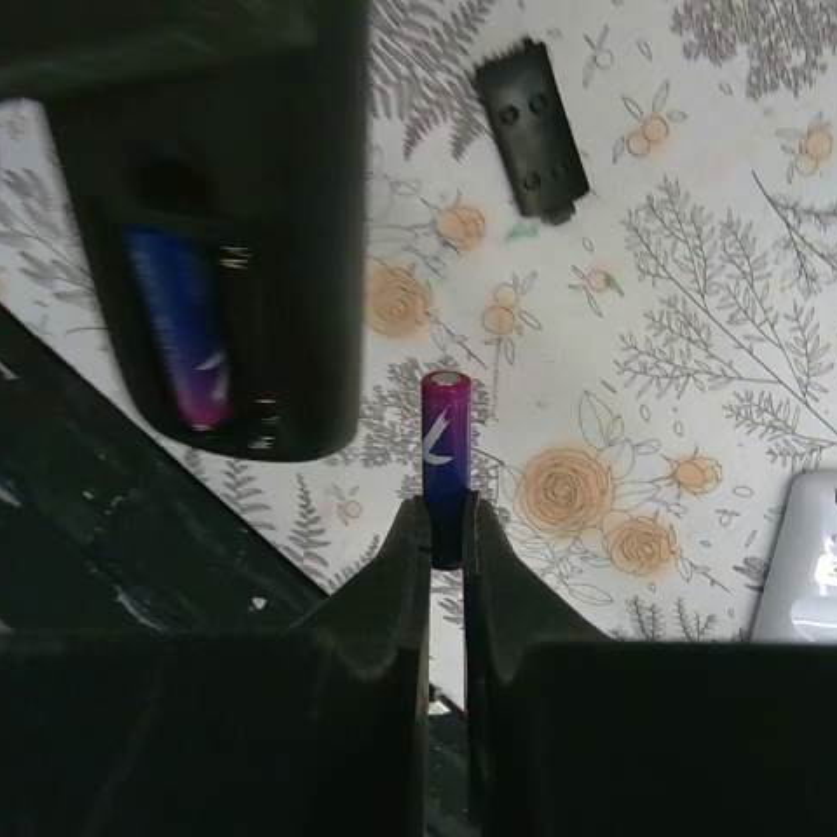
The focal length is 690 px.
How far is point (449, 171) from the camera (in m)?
0.261
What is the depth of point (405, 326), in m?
0.276
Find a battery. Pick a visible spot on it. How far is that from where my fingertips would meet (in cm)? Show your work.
Where the fingertips would meet: at (451, 514), depth ≈ 14.9 cm
Battery: at (447, 391), depth ≈ 12.8 cm
Forward = object depth - fingertip depth = 12.8 - 14.9 = -2.1 cm
Right of the fingertips ≈ -0.1 cm
Down from the fingertips ≈ -2.6 cm
Distance = √(forward² + right² + down²) = √((-2.1)² + (-0.1)² + (-2.6)²) = 3.3 cm
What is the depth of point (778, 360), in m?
0.273
